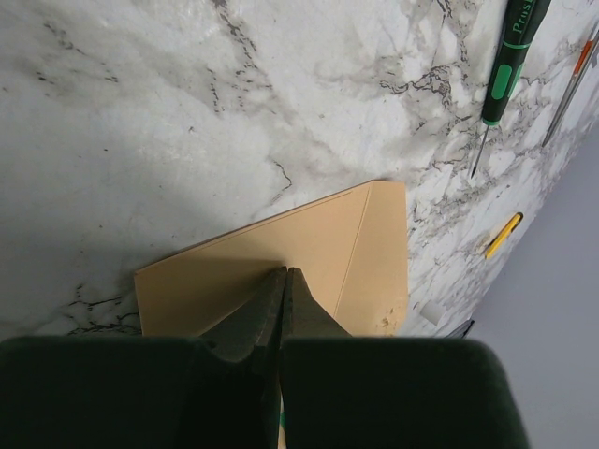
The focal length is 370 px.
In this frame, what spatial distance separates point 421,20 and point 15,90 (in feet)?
0.420

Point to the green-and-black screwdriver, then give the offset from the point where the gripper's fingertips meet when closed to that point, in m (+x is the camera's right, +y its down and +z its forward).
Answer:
(508, 56), offset (0.113, -0.108, 0.038)

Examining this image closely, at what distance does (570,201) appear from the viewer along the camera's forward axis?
0.661m

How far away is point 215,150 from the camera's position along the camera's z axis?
9.9 cm

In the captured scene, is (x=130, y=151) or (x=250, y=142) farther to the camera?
(x=250, y=142)

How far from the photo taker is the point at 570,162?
0.639 meters

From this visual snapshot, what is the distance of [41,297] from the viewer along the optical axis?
0.280ft

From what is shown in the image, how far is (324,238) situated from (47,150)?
11.0cm

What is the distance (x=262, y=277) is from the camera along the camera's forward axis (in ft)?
0.469

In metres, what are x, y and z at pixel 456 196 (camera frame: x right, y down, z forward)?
(0.113, -0.024, 0.270)

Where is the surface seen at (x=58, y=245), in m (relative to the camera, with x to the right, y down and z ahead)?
(-0.055, 0.004, 0.082)

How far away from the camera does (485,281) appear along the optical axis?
0.640m

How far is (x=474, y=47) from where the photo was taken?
0.173 meters

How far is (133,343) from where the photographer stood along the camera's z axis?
1.31 inches

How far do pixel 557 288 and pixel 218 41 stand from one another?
0.794 m

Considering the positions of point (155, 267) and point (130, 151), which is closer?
point (130, 151)

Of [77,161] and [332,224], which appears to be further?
[332,224]

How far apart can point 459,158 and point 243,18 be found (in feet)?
0.615
